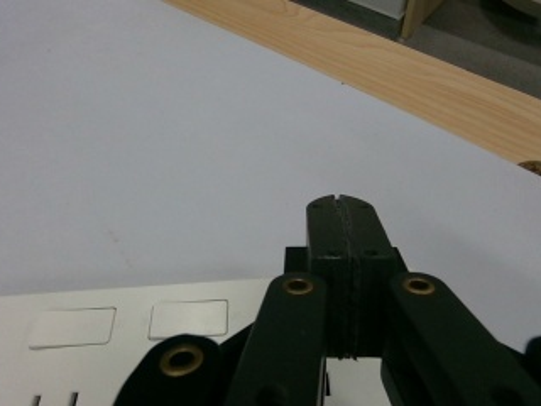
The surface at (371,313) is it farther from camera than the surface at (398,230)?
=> No
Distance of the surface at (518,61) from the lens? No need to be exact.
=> 1228 millimetres
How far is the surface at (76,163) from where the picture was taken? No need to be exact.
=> 228 millimetres
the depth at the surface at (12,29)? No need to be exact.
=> 317 millimetres
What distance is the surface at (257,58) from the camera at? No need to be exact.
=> 276 millimetres
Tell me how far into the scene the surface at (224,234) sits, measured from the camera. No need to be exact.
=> 193 millimetres
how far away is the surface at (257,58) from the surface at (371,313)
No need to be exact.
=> 241 millimetres
